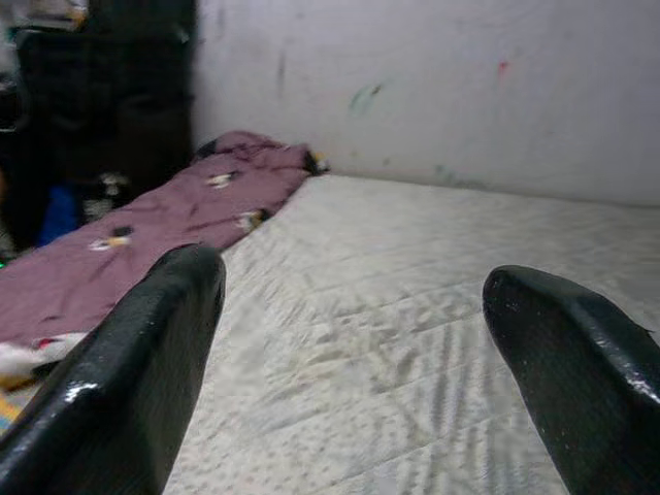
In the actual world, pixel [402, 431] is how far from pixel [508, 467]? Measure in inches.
4.9 inches

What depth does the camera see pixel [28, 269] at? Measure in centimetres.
84.6 centimetres

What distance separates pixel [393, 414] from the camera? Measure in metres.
0.548 metres

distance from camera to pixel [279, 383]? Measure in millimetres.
592 millimetres

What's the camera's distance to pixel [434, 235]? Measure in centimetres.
104.6 centimetres

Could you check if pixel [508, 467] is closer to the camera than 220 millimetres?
no

